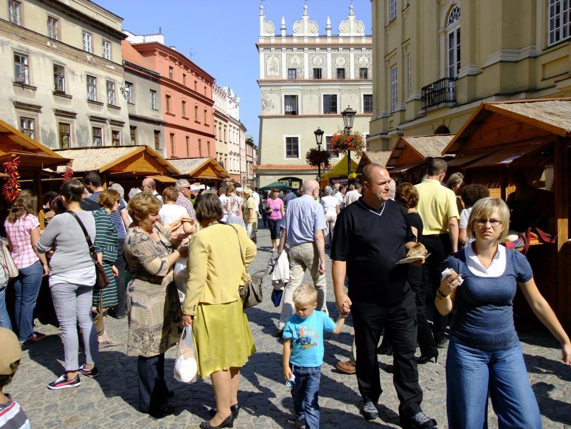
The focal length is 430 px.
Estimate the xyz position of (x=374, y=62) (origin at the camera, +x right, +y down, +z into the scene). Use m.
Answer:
(4.94, -8.37, 23.86)

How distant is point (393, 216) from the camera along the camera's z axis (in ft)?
11.5

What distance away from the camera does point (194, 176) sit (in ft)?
66.2

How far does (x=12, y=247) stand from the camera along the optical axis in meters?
5.61

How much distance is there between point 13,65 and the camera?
21.2 meters

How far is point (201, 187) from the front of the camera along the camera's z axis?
16.9 metres

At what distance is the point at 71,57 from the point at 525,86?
23.8 metres

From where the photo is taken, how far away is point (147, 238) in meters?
3.54

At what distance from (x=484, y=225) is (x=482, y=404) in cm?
109

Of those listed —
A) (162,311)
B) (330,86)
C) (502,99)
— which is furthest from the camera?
(330,86)

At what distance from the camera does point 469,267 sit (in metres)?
2.71

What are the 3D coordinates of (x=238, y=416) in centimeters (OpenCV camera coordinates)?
(-40, 174, 373)

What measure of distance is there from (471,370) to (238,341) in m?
1.74

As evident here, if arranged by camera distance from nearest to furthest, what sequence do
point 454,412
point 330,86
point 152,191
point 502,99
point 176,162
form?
point 454,412
point 152,191
point 502,99
point 176,162
point 330,86

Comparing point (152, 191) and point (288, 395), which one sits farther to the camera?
point (152, 191)

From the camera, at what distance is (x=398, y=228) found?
3.48 metres

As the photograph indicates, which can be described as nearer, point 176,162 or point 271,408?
point 271,408

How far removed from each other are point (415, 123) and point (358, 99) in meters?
25.4

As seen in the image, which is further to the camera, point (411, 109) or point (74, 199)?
point (411, 109)

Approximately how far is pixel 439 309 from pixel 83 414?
3.17m

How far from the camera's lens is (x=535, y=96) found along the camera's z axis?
1185cm

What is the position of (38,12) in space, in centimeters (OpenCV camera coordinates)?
(-1301, -1059, 2270)

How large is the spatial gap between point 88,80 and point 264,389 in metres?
27.6
